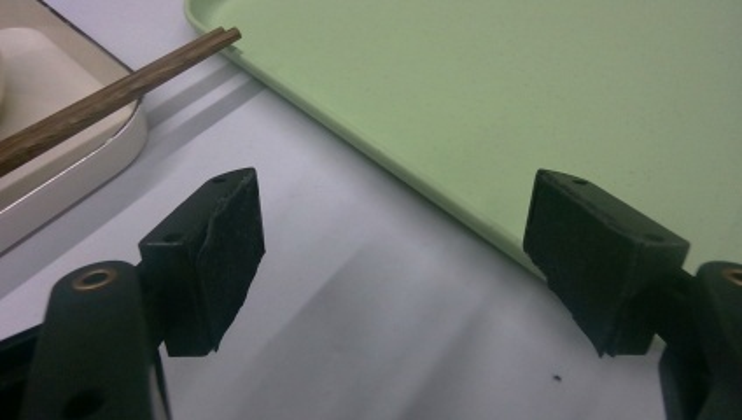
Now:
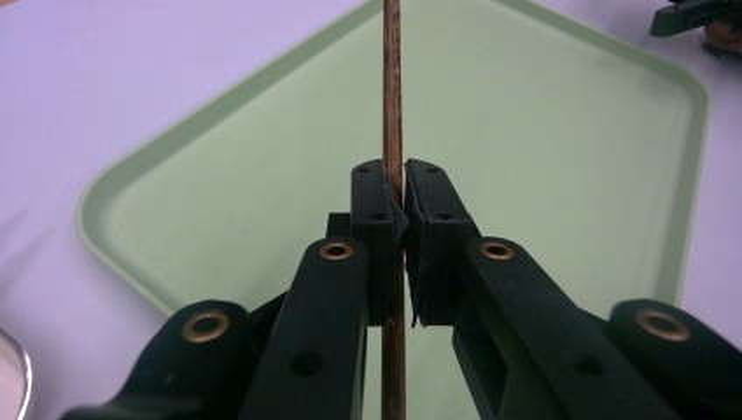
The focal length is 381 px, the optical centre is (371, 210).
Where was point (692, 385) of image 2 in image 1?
on the gripper
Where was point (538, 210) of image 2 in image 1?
[667, 20]
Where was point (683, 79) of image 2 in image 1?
out of view
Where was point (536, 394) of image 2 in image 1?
on the gripper
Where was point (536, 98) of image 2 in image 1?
out of view
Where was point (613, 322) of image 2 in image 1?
on the gripper
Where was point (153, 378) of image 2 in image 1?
on the gripper
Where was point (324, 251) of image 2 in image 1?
on the gripper
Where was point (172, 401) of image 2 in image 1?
on the gripper
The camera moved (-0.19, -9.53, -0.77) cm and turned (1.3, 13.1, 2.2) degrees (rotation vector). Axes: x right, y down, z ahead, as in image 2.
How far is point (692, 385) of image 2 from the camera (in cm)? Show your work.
In image 1: it moves with the camera, so can't triangulate
Depth by eye ~ 5.0 cm
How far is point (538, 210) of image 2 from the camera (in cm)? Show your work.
In image 1: (667, 20)
Lens distortion: small
With the camera's turn undone = (667, 20) rotated by (-1.3, -13.1, -2.2) degrees = (539, 46)
Disparity in y = 46 - 210 = -164 px
Pixels from centre = 46 - 210 = -164 px
Depth = (focal length * move down - pixels from centre * move ahead) / disparity = (381 * (-9.53) - (-164) * (-0.77)) / (-164) = (-3630.93 - 126.28) / (-164) = -3757.21 / (-164) = 22.9 cm
